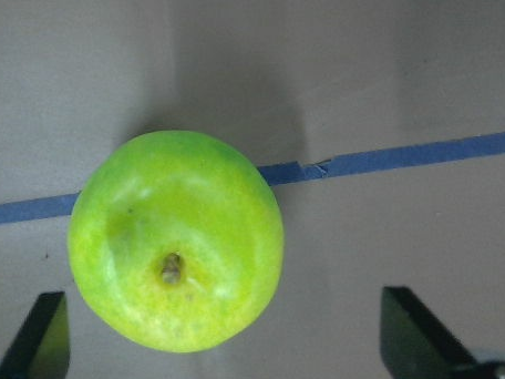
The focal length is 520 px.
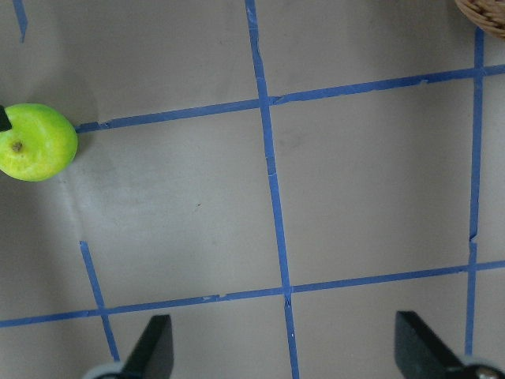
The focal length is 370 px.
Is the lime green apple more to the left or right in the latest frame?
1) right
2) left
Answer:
2
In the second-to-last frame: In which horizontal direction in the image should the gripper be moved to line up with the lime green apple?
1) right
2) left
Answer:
2
